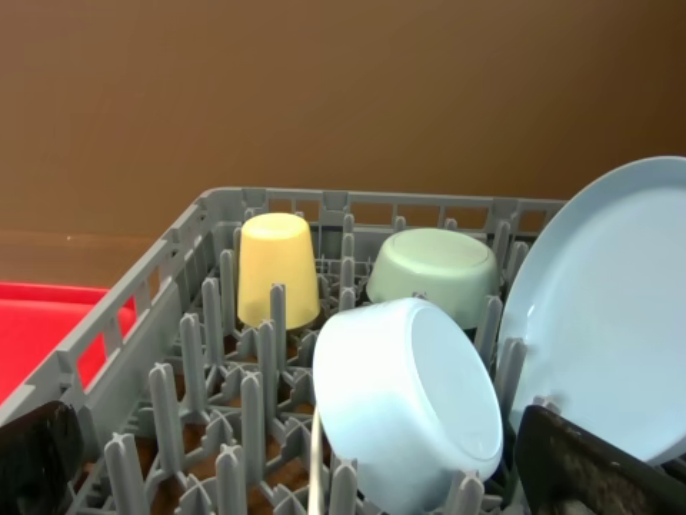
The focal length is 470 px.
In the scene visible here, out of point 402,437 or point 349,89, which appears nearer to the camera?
point 402,437

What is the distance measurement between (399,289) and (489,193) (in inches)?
11.03

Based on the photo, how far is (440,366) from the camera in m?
0.243

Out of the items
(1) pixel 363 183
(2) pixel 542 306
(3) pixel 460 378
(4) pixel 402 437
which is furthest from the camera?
(1) pixel 363 183

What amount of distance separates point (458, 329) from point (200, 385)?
0.183 metres

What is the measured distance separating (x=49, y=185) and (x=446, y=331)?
0.595 metres

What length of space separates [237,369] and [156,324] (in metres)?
0.075

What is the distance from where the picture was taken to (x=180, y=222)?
0.424 metres

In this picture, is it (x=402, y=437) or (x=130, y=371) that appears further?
(x=130, y=371)

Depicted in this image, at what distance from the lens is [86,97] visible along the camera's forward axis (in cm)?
55.7

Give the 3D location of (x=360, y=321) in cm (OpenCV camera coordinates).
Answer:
(0.9, 3.4, 25.4)

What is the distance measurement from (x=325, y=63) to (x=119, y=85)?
0.258m

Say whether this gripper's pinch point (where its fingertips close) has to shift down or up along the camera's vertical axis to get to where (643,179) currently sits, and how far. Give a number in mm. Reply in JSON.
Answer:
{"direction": "up", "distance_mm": 83}

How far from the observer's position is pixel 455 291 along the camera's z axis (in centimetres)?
37.1

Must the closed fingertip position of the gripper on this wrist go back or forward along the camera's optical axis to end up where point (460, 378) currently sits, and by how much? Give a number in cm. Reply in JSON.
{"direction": "forward", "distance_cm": 15.6}

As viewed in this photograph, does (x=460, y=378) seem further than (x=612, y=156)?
No

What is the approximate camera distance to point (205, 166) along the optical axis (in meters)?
0.593

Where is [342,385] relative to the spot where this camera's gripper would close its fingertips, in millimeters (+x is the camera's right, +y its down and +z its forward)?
(9, 28, 134)

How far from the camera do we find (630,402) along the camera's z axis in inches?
10.64

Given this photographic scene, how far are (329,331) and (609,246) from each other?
20.2 centimetres

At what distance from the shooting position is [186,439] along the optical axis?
12.37 inches

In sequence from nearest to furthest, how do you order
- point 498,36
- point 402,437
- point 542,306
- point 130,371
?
1. point 402,437
2. point 130,371
3. point 542,306
4. point 498,36

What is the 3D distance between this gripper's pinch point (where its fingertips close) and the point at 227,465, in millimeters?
152

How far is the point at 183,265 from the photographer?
0.421 meters

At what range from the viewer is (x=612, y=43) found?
53.0 centimetres

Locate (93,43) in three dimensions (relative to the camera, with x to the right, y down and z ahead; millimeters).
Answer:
(-303, -260, 530)

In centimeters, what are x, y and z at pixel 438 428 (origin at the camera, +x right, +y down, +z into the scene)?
(4.2, 7.7, 21.5)
